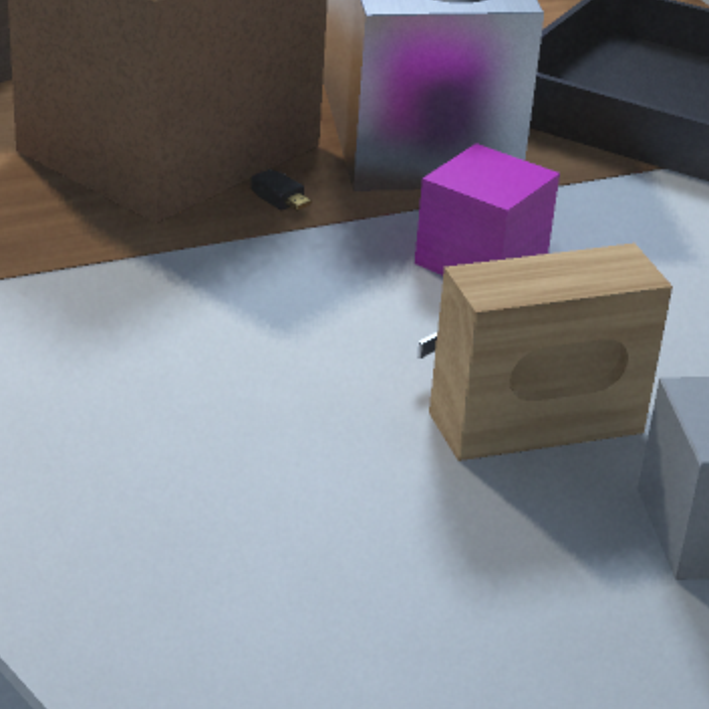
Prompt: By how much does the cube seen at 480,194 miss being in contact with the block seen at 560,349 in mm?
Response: around 63 mm

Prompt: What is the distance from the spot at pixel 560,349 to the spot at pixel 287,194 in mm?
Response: around 171 mm

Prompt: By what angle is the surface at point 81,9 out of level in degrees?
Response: around 90 degrees

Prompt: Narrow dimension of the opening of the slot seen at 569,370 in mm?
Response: around 20 mm

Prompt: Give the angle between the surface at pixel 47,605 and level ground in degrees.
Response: around 0 degrees

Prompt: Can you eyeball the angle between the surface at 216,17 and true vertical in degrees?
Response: around 0 degrees

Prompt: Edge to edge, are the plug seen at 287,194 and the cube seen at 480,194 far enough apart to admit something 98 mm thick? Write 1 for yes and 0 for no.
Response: 0

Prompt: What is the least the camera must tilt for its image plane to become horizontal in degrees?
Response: around 56 degrees

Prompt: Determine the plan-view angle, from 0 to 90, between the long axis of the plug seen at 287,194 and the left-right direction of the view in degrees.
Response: around 48 degrees

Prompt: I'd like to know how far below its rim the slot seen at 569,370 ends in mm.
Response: around 5 mm

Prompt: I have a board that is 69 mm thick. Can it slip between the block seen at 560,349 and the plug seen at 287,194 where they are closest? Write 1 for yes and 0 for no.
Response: 1

